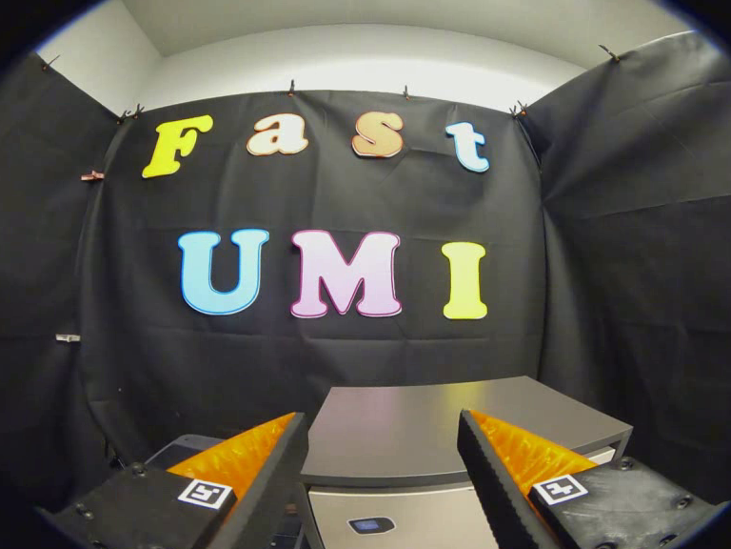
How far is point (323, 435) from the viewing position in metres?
0.337

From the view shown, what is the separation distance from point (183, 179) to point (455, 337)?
47.17 inches

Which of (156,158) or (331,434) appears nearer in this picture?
(331,434)

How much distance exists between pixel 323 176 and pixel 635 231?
1039 millimetres

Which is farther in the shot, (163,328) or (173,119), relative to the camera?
(173,119)

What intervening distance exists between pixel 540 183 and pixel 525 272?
447 millimetres

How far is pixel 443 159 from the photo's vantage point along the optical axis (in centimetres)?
111.2

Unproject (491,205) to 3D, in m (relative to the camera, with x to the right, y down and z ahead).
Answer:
(0.464, -0.301, 1.072)

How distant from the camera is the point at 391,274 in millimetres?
1019

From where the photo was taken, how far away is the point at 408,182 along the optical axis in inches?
42.94

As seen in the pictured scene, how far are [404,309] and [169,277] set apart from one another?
0.812m

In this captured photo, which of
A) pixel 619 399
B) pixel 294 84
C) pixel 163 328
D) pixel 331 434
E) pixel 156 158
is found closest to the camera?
pixel 331 434

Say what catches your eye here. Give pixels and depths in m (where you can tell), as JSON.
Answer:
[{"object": "small control panel", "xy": [372, 525], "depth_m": 0.244}, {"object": "flat dark lid", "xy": [433, 428], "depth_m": 0.347}, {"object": "darker appliance", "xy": [187, 453]}, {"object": "black cloth wall", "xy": [339, 356], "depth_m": 0.946}]

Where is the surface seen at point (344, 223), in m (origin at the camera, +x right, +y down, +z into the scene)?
(-0.073, -0.198, 1.042)

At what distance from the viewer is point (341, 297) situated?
986mm

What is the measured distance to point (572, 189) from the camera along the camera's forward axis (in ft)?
2.930

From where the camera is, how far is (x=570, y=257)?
3.024 ft

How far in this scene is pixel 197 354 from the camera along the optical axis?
885mm
